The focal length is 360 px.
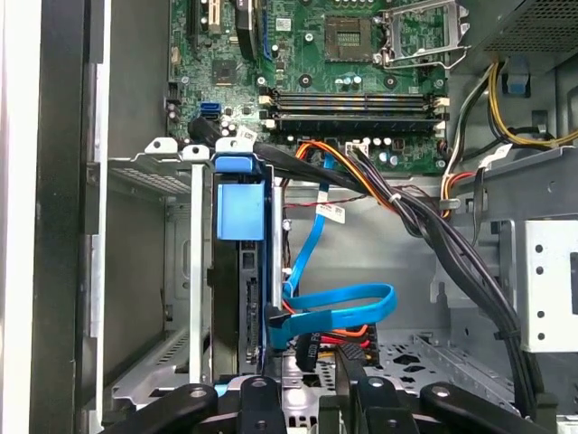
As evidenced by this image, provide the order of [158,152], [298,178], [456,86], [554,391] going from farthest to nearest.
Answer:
[456,86] → [298,178] → [554,391] → [158,152]

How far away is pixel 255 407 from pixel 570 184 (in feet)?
0.614

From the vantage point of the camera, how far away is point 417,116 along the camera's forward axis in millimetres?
306

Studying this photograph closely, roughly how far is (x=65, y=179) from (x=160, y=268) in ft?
0.535

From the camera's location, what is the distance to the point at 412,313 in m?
0.325

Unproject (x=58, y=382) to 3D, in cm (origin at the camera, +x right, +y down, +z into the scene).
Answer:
(-9.5, 6.6, 14.6)

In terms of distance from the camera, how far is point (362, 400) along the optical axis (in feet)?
0.344

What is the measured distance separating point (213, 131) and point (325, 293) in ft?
0.436

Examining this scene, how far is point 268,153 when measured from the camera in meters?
0.241

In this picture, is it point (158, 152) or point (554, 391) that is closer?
point (158, 152)

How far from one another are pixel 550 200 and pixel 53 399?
26.0cm

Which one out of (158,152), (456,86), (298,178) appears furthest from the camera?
(456,86)

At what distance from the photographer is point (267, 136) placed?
30.8cm

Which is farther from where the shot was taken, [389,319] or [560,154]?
[389,319]

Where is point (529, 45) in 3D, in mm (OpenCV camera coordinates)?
(191, -140, 279)

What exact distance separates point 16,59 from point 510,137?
1.445 feet

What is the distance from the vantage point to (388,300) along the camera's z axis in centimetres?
16.3

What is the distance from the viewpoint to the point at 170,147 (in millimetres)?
167

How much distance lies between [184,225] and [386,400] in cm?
25.3

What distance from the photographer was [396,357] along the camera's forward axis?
0.280m

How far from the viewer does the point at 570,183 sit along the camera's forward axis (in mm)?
180

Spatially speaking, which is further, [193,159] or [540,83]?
[540,83]

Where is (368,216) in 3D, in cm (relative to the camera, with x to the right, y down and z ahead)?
(7.4, -0.5, 32.9)
